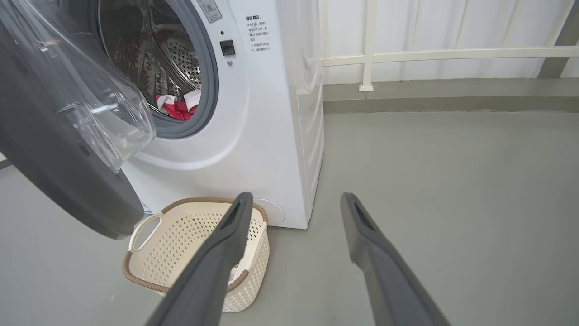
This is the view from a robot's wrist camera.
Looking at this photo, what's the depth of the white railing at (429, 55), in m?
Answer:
1.043 meters.
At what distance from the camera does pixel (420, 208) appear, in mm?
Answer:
623 millimeters.
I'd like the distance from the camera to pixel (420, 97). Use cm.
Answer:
104.1 centimeters.
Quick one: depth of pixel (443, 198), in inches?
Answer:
25.2 inches.
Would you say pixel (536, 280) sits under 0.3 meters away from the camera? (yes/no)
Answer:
No.
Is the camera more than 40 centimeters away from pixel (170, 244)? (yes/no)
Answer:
Yes.
